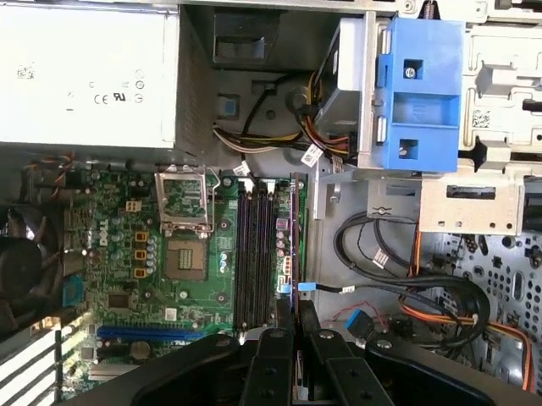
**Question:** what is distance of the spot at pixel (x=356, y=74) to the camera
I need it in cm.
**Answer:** The camera is 19.0 cm from the spot at pixel (x=356, y=74).

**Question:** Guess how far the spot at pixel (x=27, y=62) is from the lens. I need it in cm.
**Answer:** The camera is 18.8 cm from the spot at pixel (x=27, y=62).

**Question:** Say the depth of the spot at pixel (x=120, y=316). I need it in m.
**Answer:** Approximately 0.344 m.

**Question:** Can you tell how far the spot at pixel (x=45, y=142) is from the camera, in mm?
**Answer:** It's 192 mm away.

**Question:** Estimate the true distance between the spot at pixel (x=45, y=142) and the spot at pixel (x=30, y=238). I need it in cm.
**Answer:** Estimated: 9.9 cm.

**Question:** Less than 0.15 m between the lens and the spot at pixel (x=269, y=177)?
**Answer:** Nope

